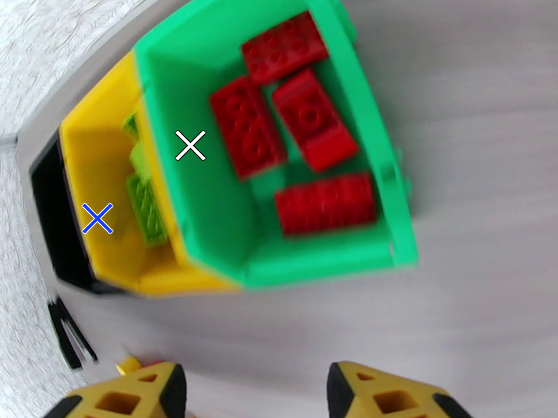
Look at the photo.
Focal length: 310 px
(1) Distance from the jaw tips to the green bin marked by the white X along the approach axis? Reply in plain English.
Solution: About 125 millimetres, forward only.
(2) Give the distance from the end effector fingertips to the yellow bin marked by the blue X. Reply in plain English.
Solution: I'd put it at 217 millimetres.
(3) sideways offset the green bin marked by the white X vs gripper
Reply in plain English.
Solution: About 45 millimetres left.
